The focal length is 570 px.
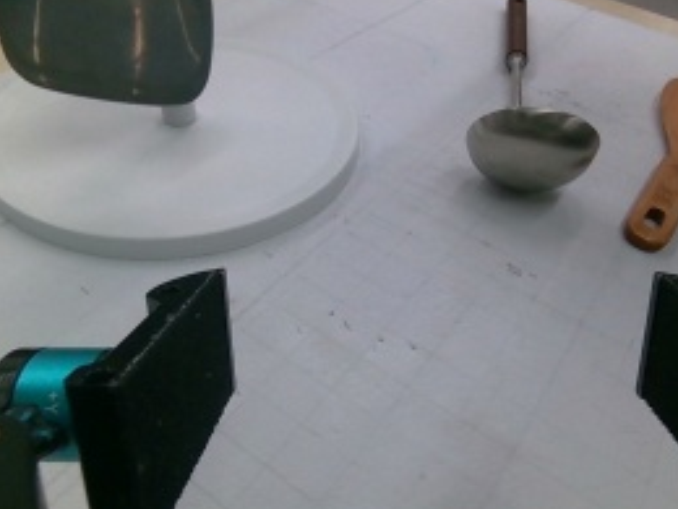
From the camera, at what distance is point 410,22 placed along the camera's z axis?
485 mm

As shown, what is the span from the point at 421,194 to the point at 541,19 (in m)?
0.302

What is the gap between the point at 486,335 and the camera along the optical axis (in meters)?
0.248

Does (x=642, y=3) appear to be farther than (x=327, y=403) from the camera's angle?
Yes

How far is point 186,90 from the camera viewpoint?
264 mm

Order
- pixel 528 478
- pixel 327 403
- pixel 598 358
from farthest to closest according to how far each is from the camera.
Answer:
pixel 598 358 > pixel 327 403 > pixel 528 478

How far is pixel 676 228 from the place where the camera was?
12.16 inches

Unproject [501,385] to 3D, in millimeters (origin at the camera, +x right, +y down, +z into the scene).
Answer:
(68, 54, 230)

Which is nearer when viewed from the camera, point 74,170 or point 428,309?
point 428,309

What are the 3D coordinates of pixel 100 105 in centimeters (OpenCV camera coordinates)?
(-13.8, -8.6, 34.4)

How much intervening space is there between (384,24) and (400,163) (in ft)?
0.643

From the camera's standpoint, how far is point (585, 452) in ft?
0.687

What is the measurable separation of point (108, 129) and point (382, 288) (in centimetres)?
18.2

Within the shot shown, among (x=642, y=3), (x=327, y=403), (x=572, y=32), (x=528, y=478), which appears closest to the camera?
(x=528, y=478)

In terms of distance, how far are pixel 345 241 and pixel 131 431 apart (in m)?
0.223

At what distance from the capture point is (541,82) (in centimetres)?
42.5

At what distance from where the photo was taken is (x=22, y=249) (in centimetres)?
27.3

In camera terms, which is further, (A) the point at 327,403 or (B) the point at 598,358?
(B) the point at 598,358

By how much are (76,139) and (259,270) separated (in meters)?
0.134

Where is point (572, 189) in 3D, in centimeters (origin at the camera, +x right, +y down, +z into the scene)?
(14.0, -3.9, 33.0)

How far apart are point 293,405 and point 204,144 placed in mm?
166

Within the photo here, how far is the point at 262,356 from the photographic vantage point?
0.236 meters

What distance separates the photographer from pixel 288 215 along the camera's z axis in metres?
0.287
